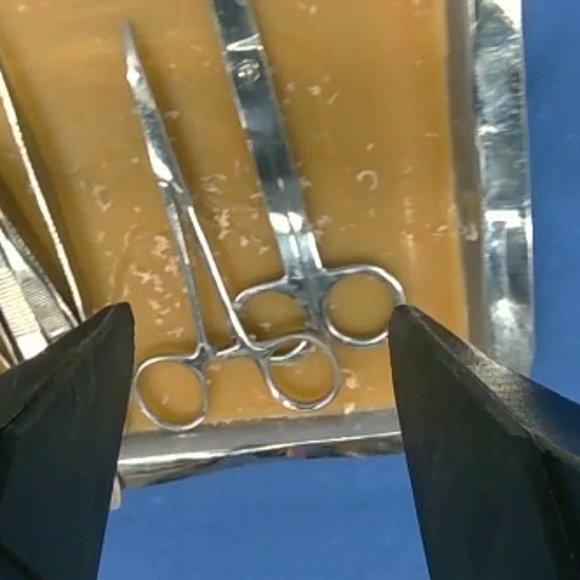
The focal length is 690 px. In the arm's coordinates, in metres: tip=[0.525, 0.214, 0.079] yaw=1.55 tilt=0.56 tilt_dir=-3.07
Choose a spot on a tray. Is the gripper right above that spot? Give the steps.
Tray: pixel (417, 13)
Where the gripper would land: (272, 240)
Offset right in the image ≈ 0.038 m
Offset up in the image ≈ 0.064 m
Image right, in the arm's axes = (cos(yaw), sin(yaw)) = (cos(1.55), sin(1.55)) = (0.021, 1.000)
Image up, in the arm's axes = (-sin(yaw), cos(yaw)) = (-1.000, 0.021)
Move = offset right · image right + offset up · image up = 0.038 · (0.021, 1.000) + 0.064 · (-1.000, 0.021) = (-0.063, 0.039) m
New position = tip + move = (0.525, 0.214) + (-0.063, 0.039) = (0.462, 0.253) m
Length of the move = √((-0.063)² + 0.039²) = 0.074 m
Lined up (within 0.02 m)? 0.074 ≥ 0.02, so no
